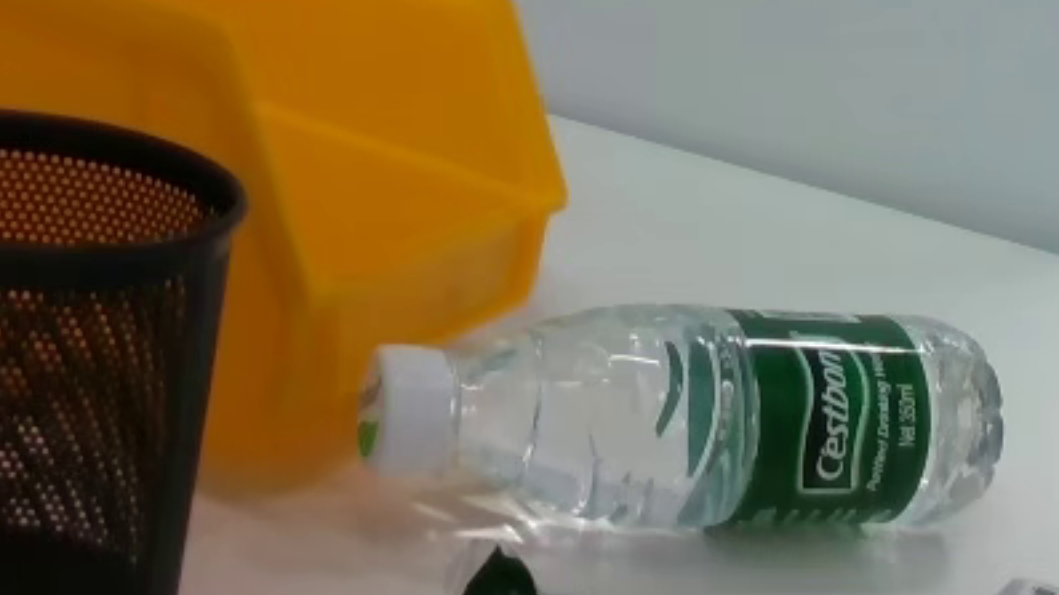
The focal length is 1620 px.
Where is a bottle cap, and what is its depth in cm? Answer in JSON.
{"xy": [406, 422], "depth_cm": 39.1}
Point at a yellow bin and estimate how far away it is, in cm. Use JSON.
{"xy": [358, 81], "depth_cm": 52.2}
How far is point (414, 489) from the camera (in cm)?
43.6
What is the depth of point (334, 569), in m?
0.39
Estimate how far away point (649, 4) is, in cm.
84.1
